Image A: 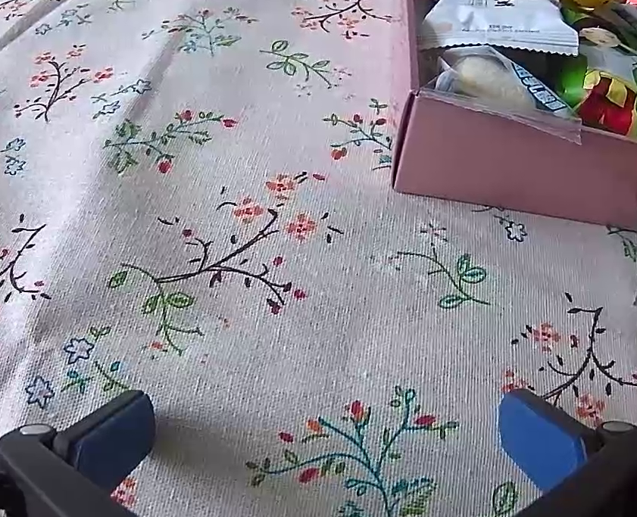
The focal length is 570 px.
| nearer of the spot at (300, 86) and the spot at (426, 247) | spot at (426, 247) |
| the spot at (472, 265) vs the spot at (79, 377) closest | spot at (79, 377) |
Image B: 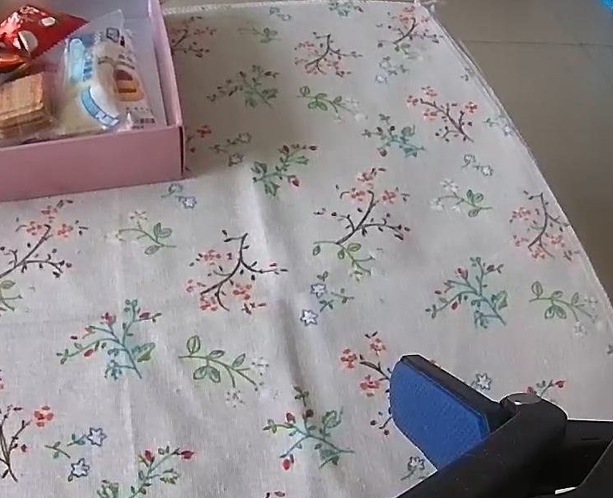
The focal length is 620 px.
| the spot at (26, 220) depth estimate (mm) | 348 |
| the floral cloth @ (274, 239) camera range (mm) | 360 |
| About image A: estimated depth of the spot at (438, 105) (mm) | 169 |
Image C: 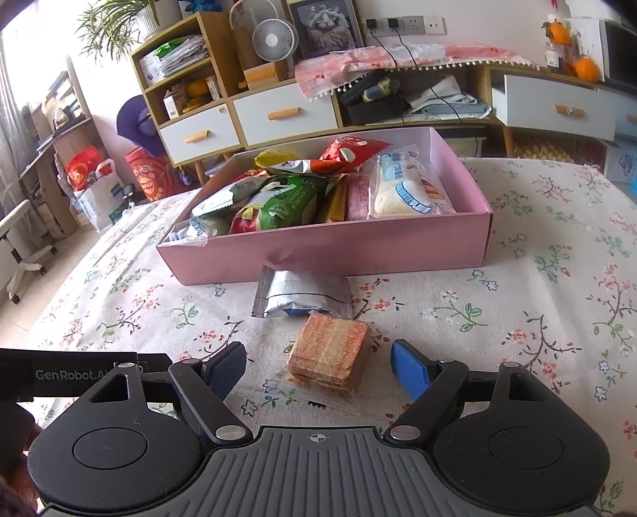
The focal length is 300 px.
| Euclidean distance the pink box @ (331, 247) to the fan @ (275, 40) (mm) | 1082 |
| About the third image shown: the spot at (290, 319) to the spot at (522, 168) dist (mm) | 317 |
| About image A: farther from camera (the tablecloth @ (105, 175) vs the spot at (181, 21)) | spot at (181, 21) |
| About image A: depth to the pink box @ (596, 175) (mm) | 181 |
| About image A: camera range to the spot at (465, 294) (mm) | 181 |
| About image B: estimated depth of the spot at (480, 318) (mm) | 339 |
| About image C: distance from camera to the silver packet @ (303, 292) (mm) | 190 |
